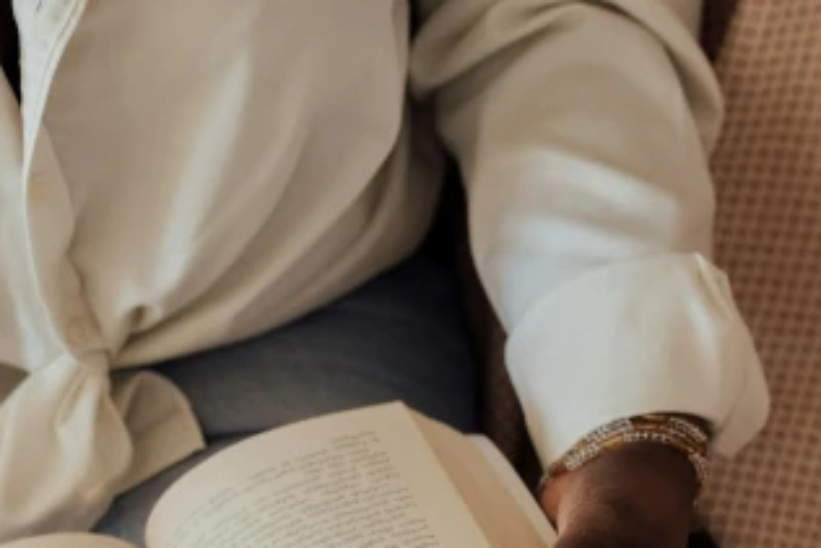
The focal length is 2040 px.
Along the viewing direction, how far away is the beaded bracelet at pixel (640, 435) (centimeters)? Round it. Digits only. -> 75
